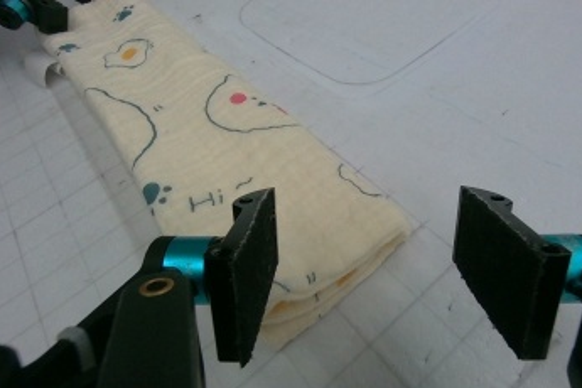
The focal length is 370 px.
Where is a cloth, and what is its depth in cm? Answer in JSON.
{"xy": [309, 235], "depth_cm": 13.2}
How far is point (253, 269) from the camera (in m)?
0.077
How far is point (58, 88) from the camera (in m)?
0.248
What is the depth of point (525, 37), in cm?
20.0
